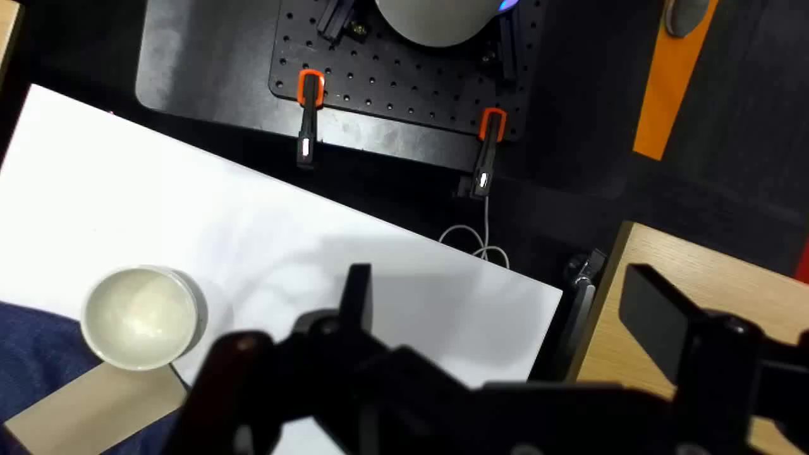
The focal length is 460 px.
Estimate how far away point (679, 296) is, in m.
0.131
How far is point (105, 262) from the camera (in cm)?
60.0
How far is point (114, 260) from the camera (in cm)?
60.1
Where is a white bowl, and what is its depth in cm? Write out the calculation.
Pixel: (139, 311)
Opposite edges: (139, 266), (139, 370)
Size in the image = 370 - 266 = 104 px
Real size ~ 12.5 cm
Distance = focal length * real size / size in the image = 460 * 12.5 / 104 = 55.3 cm
